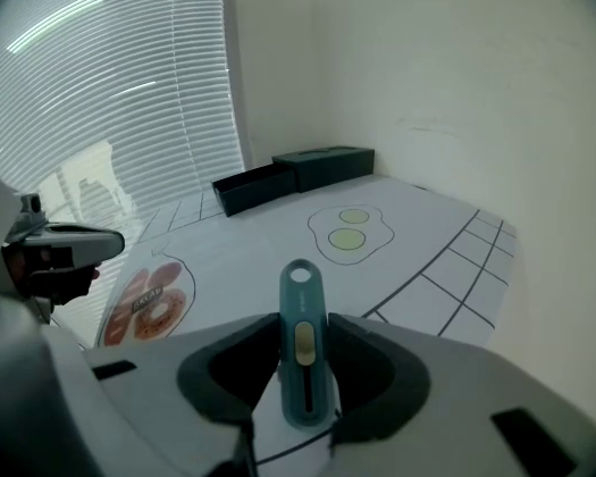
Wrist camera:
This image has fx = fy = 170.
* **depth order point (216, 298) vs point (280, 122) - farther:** Point (280, 122)
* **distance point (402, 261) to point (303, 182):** 25 cm
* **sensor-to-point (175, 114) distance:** 37 cm
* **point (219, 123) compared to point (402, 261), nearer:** Point (402, 261)
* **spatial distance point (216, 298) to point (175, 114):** 54 cm
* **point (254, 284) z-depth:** 17 cm
